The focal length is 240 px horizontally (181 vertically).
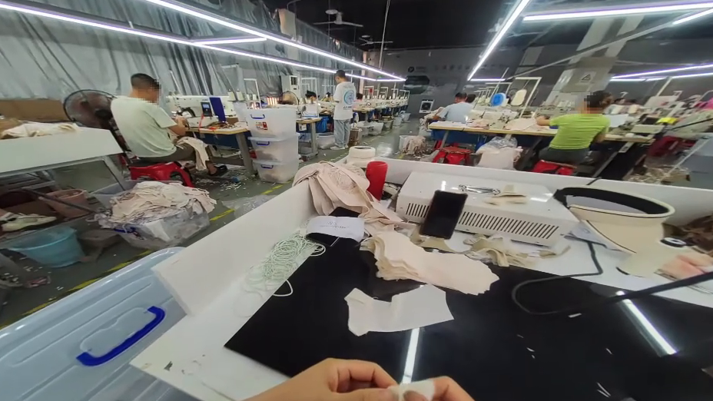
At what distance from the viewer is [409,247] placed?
0.490 metres

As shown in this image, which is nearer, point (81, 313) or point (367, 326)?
point (367, 326)

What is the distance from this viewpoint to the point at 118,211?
4.090 ft

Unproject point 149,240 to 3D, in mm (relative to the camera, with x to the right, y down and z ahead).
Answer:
(-1297, 326, 1328)

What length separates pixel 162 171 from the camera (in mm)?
1990

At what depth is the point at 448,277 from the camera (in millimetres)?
464

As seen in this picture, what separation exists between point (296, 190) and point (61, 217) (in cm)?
259.5

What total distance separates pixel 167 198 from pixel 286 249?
4.421 ft

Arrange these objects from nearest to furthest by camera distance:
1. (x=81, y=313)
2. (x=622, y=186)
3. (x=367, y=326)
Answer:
(x=367, y=326) < (x=81, y=313) < (x=622, y=186)

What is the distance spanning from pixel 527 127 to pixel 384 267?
3722 millimetres

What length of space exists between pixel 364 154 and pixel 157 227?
1368 mm

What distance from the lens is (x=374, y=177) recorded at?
2.521 ft

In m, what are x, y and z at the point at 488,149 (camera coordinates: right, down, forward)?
(1.479, -0.751, 3.013)

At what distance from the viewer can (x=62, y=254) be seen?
124.1cm

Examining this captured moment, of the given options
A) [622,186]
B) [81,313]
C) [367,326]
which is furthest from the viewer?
[622,186]

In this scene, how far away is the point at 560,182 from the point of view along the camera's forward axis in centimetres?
81.3

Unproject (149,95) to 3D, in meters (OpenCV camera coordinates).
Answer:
(-1.632, -1.097, 1.828)

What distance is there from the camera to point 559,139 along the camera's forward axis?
2.885m

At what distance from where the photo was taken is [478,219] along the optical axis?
647 mm

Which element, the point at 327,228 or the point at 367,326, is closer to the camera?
the point at 367,326

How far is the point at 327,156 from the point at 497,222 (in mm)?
3776

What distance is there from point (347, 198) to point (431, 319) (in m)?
0.399
